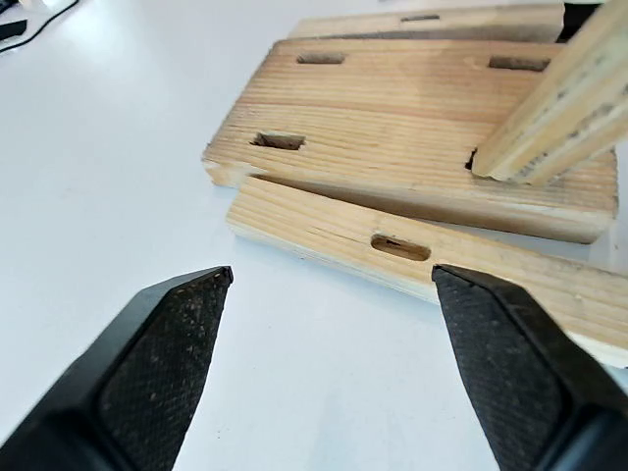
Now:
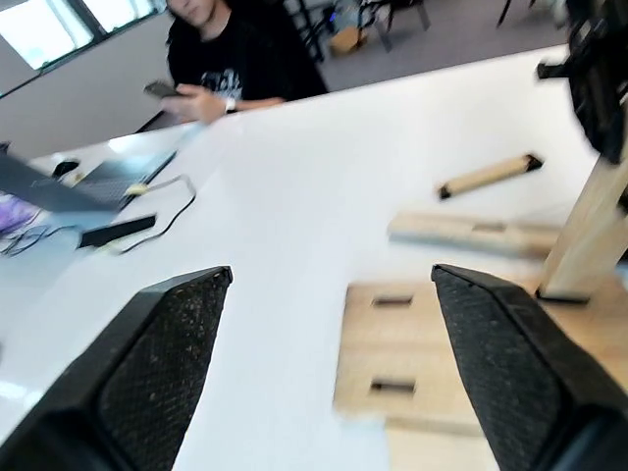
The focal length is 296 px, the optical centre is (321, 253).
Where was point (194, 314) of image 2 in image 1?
on the gripper
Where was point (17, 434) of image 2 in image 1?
on the gripper
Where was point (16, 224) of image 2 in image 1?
out of view
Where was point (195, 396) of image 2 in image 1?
on the gripper
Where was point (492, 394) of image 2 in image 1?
on the gripper
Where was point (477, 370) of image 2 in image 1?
on the gripper
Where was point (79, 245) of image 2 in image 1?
out of view
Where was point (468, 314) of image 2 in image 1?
on the gripper
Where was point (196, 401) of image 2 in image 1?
on the gripper
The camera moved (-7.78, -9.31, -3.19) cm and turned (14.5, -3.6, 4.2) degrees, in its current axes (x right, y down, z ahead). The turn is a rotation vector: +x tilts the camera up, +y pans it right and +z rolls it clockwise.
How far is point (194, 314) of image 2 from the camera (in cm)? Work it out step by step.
In image 1: it moves with the camera, so can't triangulate
Depth by eye ≈ 7.7 cm
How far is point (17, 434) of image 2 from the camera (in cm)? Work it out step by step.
In image 1: it moves with the camera, so can't triangulate
Depth by eye ≈ 4.0 cm
